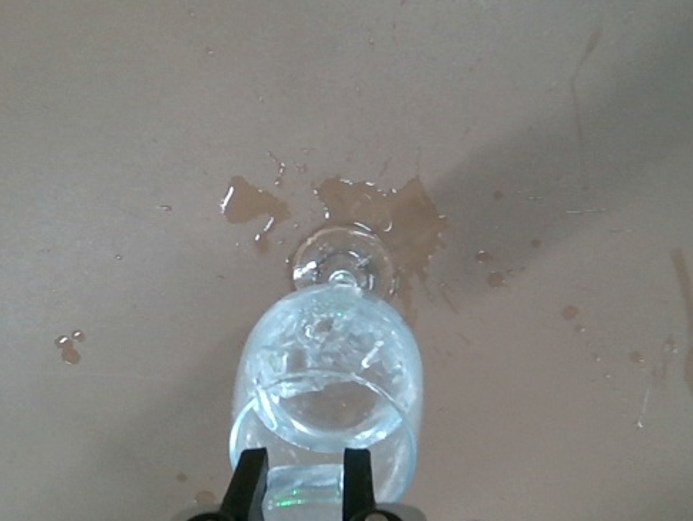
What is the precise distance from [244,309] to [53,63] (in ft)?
0.633

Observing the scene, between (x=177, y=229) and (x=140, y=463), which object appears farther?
(x=140, y=463)

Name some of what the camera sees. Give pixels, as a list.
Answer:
- glass [331, 381]

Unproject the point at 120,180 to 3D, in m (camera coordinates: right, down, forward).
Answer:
(-0.146, -0.051, 0.356)

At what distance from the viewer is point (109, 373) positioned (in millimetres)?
396

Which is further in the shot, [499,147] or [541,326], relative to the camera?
[541,326]

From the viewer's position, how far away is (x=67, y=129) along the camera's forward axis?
0.347m

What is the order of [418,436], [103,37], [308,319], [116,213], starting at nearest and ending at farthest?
[308,319] < [103,37] < [116,213] < [418,436]

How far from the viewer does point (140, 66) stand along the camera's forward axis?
336mm

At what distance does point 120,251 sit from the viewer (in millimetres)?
370

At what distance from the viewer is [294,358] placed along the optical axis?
7.97 inches

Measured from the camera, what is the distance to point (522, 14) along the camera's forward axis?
32.2cm

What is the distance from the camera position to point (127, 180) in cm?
35.6

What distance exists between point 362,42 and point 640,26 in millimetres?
160

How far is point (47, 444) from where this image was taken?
1.364 feet

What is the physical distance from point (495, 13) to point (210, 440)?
1.138 feet

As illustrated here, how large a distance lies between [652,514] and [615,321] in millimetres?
167

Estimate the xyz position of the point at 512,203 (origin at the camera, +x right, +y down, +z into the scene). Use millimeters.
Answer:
(105, -36, 352)
